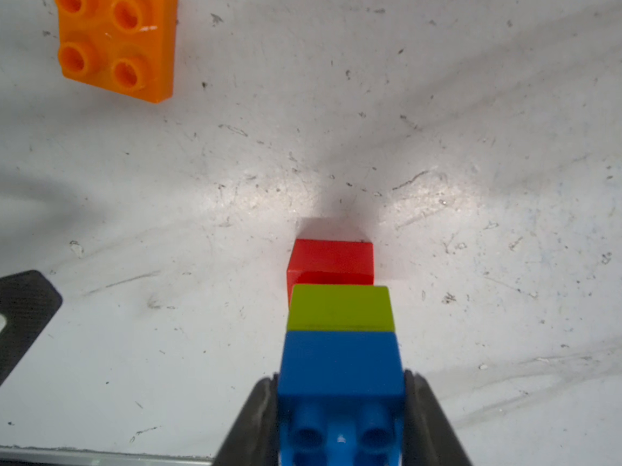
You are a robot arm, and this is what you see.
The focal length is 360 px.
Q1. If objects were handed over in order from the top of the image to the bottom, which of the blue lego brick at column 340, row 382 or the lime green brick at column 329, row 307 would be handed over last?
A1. the blue lego brick

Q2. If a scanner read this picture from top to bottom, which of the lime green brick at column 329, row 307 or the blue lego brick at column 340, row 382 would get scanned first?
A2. the lime green brick

